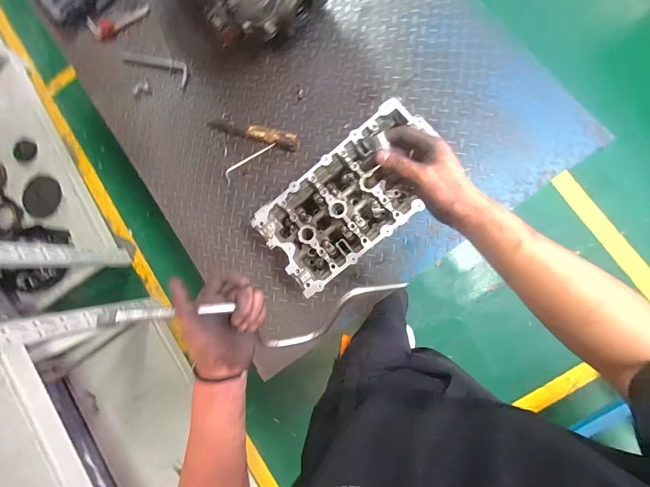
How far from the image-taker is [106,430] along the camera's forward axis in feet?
5.375

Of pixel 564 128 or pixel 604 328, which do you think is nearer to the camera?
pixel 604 328

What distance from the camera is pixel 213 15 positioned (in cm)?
65.1

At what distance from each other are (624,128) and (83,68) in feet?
7.297

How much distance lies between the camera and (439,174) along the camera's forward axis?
33.4 cm

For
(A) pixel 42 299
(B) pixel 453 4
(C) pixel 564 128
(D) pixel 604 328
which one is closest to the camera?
(D) pixel 604 328

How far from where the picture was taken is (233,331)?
1.188 feet

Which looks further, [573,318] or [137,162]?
[137,162]

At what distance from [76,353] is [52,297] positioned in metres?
0.349

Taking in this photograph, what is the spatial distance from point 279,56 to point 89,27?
673mm

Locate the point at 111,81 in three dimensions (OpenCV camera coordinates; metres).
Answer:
(-0.695, -0.526, 0.964)

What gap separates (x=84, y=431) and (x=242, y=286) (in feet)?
6.394

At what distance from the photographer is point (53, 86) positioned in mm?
2000

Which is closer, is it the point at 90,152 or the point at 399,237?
the point at 399,237

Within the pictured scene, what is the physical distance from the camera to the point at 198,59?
92.7 cm

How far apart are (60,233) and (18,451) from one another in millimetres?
1152

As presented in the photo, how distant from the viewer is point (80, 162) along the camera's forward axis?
5.781 ft

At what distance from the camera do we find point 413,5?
2.681 feet

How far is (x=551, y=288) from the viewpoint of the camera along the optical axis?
330mm

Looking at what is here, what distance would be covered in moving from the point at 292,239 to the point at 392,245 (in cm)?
26.9

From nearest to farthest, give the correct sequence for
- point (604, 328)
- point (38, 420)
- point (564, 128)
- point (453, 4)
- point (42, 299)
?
point (604, 328)
point (564, 128)
point (453, 4)
point (38, 420)
point (42, 299)

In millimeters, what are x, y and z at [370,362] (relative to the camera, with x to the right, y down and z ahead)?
(97, 253, 628)

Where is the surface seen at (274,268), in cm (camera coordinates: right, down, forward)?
(-14.3, 7.1, 83.4)
